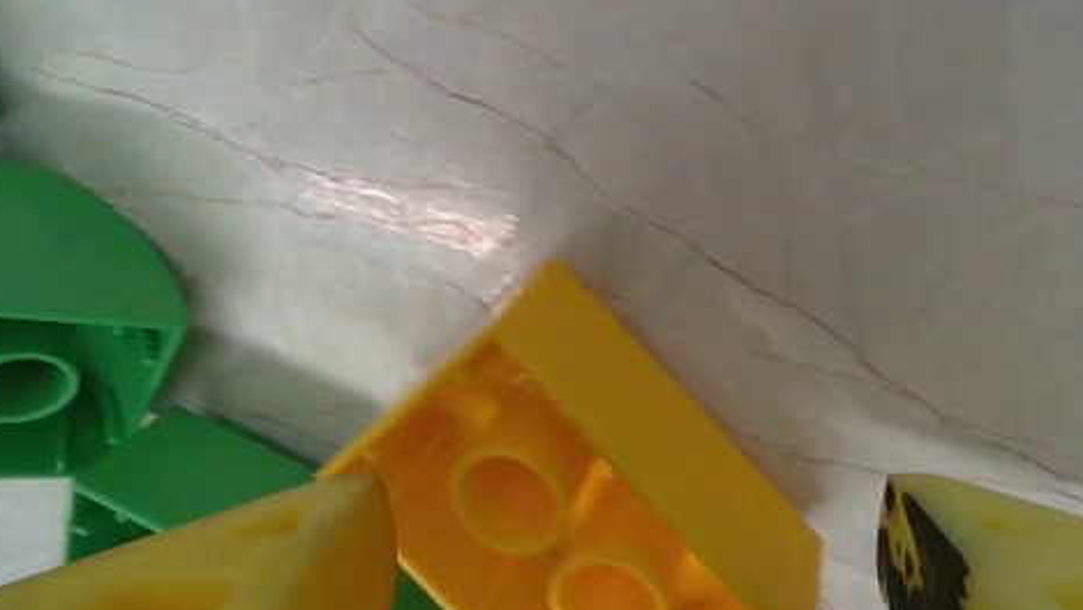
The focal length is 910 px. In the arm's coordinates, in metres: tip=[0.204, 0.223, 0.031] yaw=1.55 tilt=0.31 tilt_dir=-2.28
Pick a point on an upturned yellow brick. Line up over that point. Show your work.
Upturned yellow brick: pixel (587, 537)
Where the gripper would land: (643, 498)
Offset right in the image ≈ -0.008 m
Offset up in the image ≈ -0.009 m
Image right, in the arm's axes = (cos(yaw), sin(yaw)) = (cos(1.55), sin(1.55)) = (0.021, 1.000)
Image up, in the arm's axes = (-sin(yaw), cos(yaw)) = (-1.000, 0.021)
Move = offset right × image right + offset up × image up = -0.008 × (0.021, 1.000) + (-0.009) × (-1.000, 0.021) = (0.009, -0.008) m
New position = tip + move = (0.204, 0.223) + (0.009, -0.008) = (0.213, 0.215) m
Length of the move = √(0.009² + (-0.008)²) = 0.012 m
Lined up before moving (within 0.02 m)? 0.012 < 0.02, so yes
